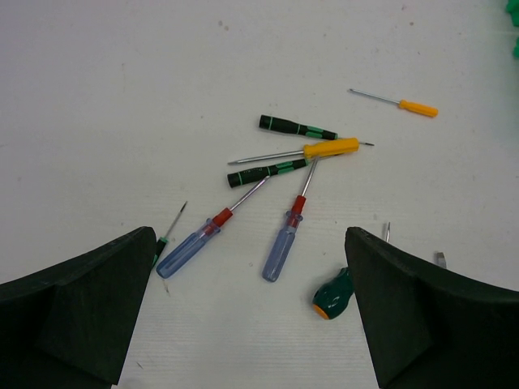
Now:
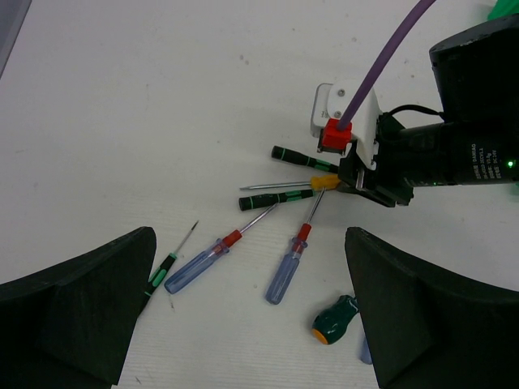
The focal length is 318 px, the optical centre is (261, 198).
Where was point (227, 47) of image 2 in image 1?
[204, 13]
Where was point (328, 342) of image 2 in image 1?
[329, 317]
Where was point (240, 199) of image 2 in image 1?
[228, 176]
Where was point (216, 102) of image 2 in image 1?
[197, 75]
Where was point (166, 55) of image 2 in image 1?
[140, 29]
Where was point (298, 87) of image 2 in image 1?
[283, 50]
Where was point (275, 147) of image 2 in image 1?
[262, 117]
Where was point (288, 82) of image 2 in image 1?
[272, 45]
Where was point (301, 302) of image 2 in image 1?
[300, 278]
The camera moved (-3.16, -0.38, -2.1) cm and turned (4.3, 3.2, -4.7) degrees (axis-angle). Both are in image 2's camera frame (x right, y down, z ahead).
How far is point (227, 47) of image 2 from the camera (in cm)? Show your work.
Same point in image 1: (204, 13)
Lens distortion: small
Without the rotation = (204, 13) rotated by (-4.3, -3.2, 4.7) degrees = (202, 37)
Parallax in x = 202 - 227 = -25 px
Pixels from centre = 202 - 261 = -59 px
Depth = (focal length * move right - pixels from centre * move ahead) / parallax = (318 * (-3.16) - (-59) * (-2.1)) / (-25) = (-1004.88 - 123.9) / (-25) = -1128.78 / (-25) = 45.2 cm
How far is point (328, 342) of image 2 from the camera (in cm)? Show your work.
Same point in image 1: (329, 317)
Lens distortion: small
Without the rotation = (329, 317) rotated by (-4.3, -3.2, 4.7) degrees = (301, 348)
Parallax in x = 301 - 328 = -27 px
Pixels from centre = 301 - 261 = 40 px
Depth = (focal length * move right - pixels from centre * move ahead) / parallax = (318 * (-3.16) - 40 * (-2.1)) / (-27) = (-1004.88 - (-84)) / (-27) = -920.88 / (-27) = 34.1 cm
